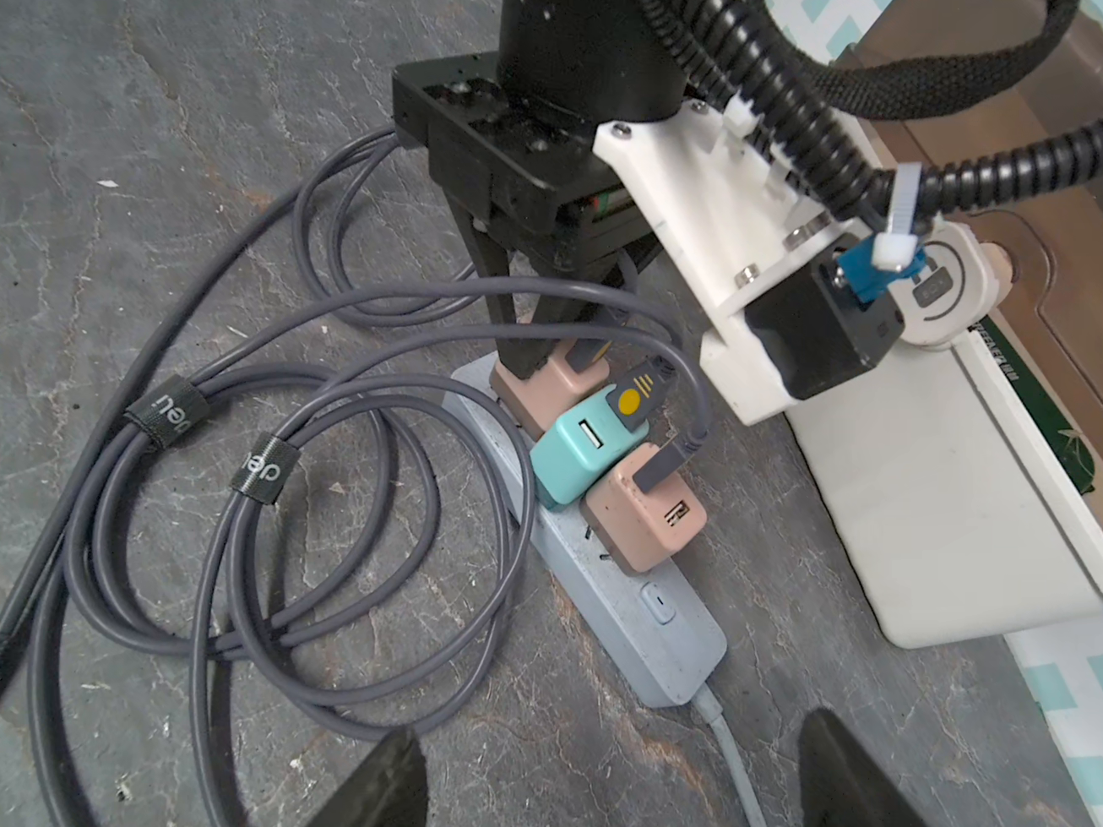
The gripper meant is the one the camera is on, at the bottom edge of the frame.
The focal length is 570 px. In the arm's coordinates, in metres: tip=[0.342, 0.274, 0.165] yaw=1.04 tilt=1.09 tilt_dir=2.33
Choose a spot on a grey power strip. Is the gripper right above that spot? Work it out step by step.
Grey power strip: pixel (655, 628)
Going straight down, the gripper lands at: (413, 804)
Error right in the image ≈ 0.089 m
Error up in the image ≈ 0.065 m
Image right, in the arm's axes = (cos(yaw), sin(yaw)) = (cos(1.04), sin(1.04)) = (0.506, 0.862)
Image up, in the arm's axes = (-sin(yaw), cos(yaw)) = (-0.862, 0.506)
Move = error right · image right + error up · image up = 0.089 · (0.506, 0.862) + 0.065 · (-0.862, 0.506) = (-0.011, 0.110) m
New position = tip + move = (0.342, 0.274) + (-0.011, 0.110) = (0.331, 0.384) m
Distance to move = √((-0.011)² + 0.110²) = 0.111 m
Lined up (within 0.02 m)? 0.111 ≥ 0.02, so no
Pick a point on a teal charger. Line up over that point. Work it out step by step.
Teal charger: pixel (589, 438)
Going straight down, the gripper lands at: (413, 804)
Error right in the image ≈ 0.032 m
Error up in the image ≈ 0.115 m
Image right, in the arm's axes = (cos(yaw), sin(yaw)) = (cos(1.04), sin(1.04)) = (0.506, 0.862)
Image up, in the arm's axes = (-sin(yaw), cos(yaw)) = (-0.862, 0.506)
Move = error right · image right + error up · image up = 0.032 · (0.506, 0.862) + 0.115 · (-0.862, 0.506) = (-0.083, 0.086) m
New position = tip + move = (0.342, 0.274) + (-0.083, 0.086) = (0.259, 0.360) m
Distance to move = √((-0.083)² + 0.086²) = 0.120 m
Lined up before moving (within 0.02 m)? 0.120 ≥ 0.02, so no
